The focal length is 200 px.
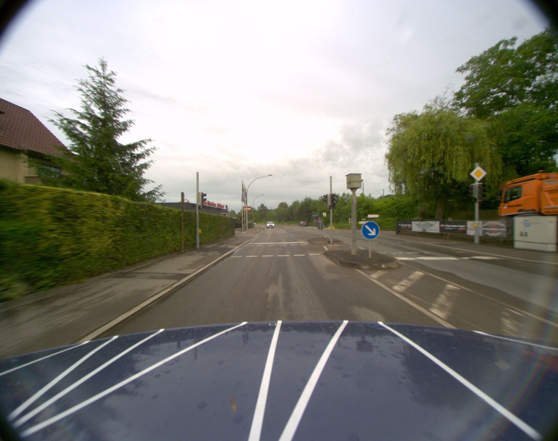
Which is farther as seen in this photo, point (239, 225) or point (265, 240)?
point (239, 225)

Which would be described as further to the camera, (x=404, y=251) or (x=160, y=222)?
(x=404, y=251)

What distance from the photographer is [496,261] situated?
24.5 feet

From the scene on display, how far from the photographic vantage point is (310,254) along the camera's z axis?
9.74 m

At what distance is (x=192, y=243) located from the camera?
10561 millimetres

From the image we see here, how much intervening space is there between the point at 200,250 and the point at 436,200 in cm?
2244

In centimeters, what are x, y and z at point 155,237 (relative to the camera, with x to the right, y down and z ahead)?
(-466, 57, 733)

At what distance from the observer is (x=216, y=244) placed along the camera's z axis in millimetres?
14140

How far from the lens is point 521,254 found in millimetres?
8117

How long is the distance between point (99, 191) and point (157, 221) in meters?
3.73

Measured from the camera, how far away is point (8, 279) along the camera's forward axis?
345 cm

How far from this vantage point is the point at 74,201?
4371mm

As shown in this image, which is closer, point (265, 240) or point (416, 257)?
point (416, 257)

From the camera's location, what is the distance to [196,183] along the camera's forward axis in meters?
10.6

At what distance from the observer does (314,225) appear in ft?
177

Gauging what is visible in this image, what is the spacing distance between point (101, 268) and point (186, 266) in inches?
94.0

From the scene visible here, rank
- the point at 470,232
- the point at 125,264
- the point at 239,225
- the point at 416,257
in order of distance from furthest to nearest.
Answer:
the point at 239,225 → the point at 470,232 → the point at 416,257 → the point at 125,264

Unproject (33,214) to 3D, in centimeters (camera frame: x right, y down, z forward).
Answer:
(-469, -15, 373)

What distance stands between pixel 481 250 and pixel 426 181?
12234mm

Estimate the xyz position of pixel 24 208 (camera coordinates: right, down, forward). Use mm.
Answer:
(-4825, -265, 3702)

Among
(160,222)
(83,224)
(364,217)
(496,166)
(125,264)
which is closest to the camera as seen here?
(83,224)

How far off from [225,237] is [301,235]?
937 centimetres

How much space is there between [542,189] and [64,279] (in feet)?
57.4
